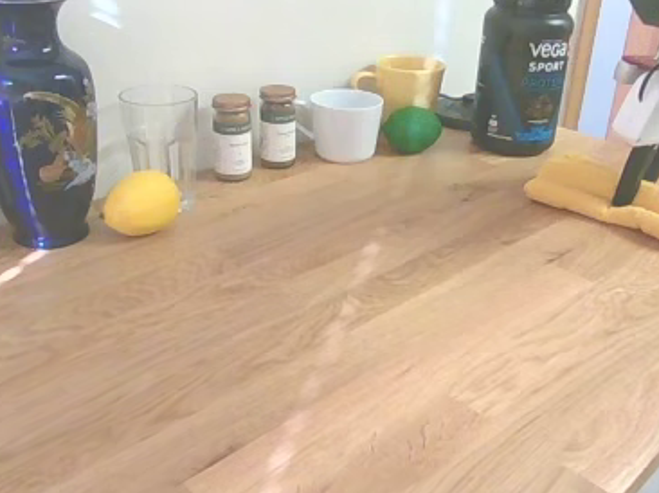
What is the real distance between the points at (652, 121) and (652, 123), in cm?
0.3
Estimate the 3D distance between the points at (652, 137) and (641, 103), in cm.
4.7
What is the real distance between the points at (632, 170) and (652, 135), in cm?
8.2
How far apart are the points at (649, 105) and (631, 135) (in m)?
0.036
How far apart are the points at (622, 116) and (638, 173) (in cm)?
10.8
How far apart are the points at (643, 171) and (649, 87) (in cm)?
13.0
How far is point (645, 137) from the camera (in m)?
0.750
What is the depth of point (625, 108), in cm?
75.0
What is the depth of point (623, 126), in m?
0.753
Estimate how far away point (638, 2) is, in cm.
66.2
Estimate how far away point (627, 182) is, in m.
0.845
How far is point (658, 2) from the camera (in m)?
0.642
